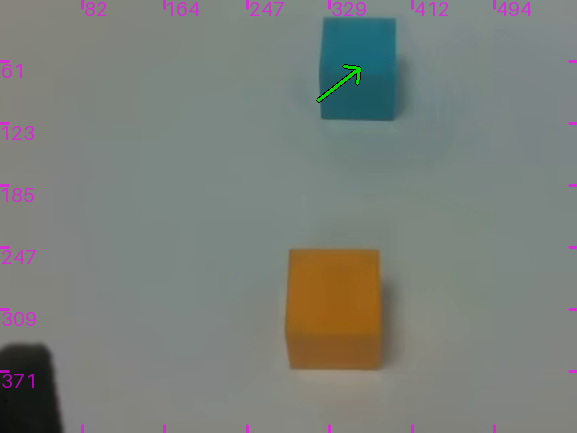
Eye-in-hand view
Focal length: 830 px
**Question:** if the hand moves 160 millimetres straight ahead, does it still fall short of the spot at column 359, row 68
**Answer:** Yes.

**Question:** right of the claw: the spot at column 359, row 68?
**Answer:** Yes.

